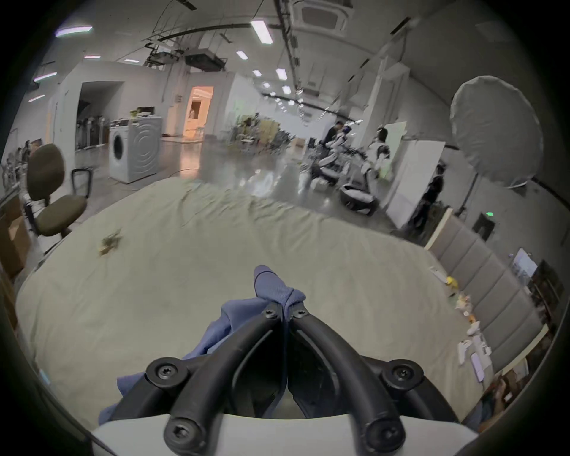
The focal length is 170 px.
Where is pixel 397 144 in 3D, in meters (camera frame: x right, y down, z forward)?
(2.580, -1.948, 3.034)

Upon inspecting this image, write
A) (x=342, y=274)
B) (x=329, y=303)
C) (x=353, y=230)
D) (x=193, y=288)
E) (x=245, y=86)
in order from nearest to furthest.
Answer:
(x=193, y=288), (x=329, y=303), (x=342, y=274), (x=353, y=230), (x=245, y=86)

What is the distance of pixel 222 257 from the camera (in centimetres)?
50.8

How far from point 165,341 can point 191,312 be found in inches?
3.78

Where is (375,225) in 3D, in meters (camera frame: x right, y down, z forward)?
(1.693, -0.061, 2.869)

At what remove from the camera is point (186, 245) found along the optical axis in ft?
1.614

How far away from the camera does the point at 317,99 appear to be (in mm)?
5874

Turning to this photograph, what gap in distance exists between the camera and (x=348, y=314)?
452mm

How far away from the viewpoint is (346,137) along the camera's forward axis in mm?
3461

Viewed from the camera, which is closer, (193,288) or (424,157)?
(193,288)

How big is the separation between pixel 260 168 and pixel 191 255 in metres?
3.877

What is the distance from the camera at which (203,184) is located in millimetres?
957

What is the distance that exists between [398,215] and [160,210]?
11.227ft

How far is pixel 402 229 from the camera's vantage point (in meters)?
2.511

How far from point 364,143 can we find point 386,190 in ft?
8.344

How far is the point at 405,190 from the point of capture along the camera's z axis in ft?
8.818

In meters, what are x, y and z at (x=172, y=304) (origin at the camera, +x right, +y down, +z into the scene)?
(-0.269, 0.179, 0.318)

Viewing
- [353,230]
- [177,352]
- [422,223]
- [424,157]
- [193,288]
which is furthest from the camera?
[422,223]

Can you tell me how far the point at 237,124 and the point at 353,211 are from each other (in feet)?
18.893

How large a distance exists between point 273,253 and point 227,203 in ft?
1.315

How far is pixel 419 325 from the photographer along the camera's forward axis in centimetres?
45.0

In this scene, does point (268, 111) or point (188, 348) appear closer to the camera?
point (188, 348)

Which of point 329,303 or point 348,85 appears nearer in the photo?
point 329,303
